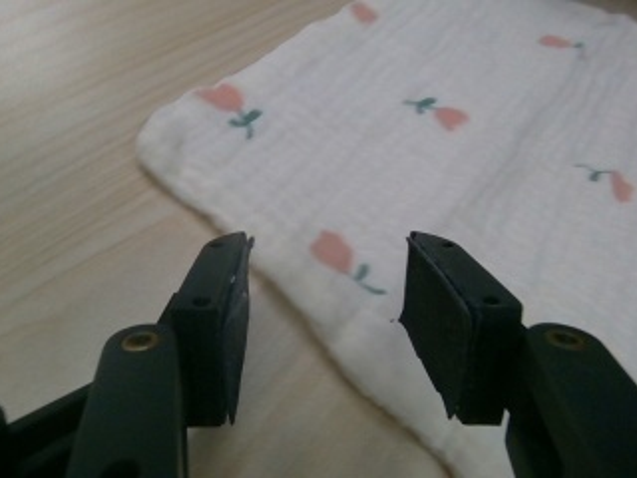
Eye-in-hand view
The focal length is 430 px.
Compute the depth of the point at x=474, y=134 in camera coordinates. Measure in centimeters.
19.7 cm
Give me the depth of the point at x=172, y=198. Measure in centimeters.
14.3 cm
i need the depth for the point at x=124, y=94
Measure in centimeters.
15.8 cm
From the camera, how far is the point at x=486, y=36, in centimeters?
24.0 cm
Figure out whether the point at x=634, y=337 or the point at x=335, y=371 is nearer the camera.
the point at x=335, y=371
